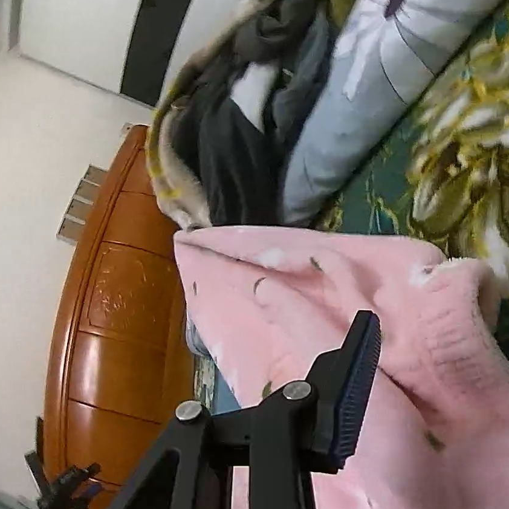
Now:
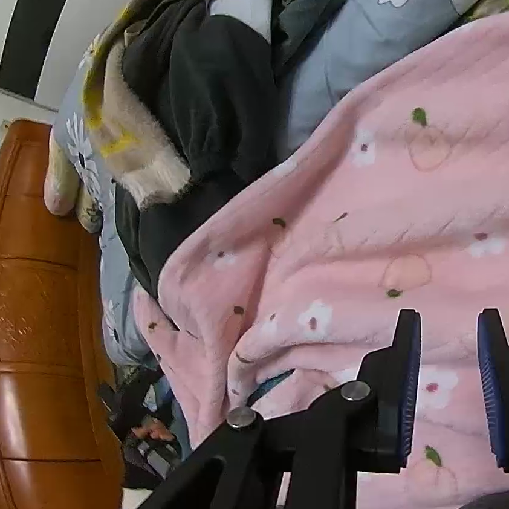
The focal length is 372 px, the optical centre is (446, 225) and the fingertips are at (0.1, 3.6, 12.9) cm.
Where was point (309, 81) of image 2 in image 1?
[295, 165]
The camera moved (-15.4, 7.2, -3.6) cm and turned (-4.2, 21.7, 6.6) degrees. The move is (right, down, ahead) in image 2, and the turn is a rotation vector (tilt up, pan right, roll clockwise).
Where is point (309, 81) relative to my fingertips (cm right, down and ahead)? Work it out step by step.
Match in image 1: (295, 165)
Lens distortion: noticeable, but triangulation still works here
With the camera's turn undone = (295, 165) rotated by (4.2, -21.7, -6.6) degrees = (74, 148)
Parallax in x = 74 - 309 = -235 px
Pixels from centre = 74 - 446 = -372 px
Depth = (focal length × move right - pixels from centre × move ahead) / parallax = (372 × (-15.4) - (-372) × (-3.6)) / (-235) = (-5728.8 - 1339.2) / (-235) = -7068 / (-235) = 30.1 cm
Right of the camera ≈ -12.3 cm
Down from the camera ≈ -13.0 cm
Offset = (right, down, depth) - fingertips = (-12.3, -13.0, 30.1) - (0.1, 3.6, 12.9) = (-12.4, -16.6, 17.2) cm
Between the fingers? no
